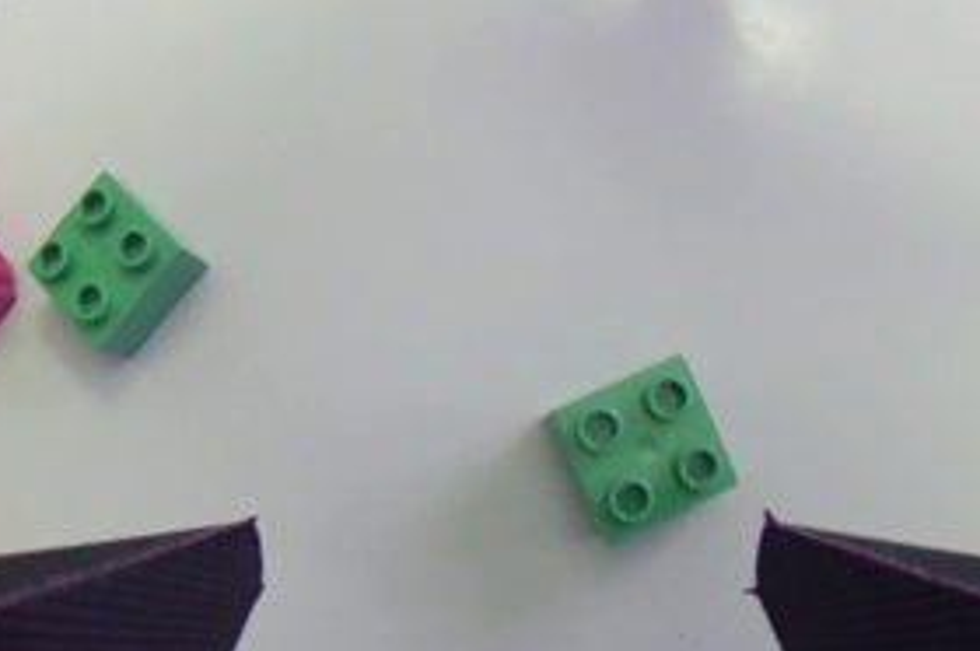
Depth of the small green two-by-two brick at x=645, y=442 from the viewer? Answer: roughly 16.3 cm
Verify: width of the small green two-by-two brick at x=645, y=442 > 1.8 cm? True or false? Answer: true
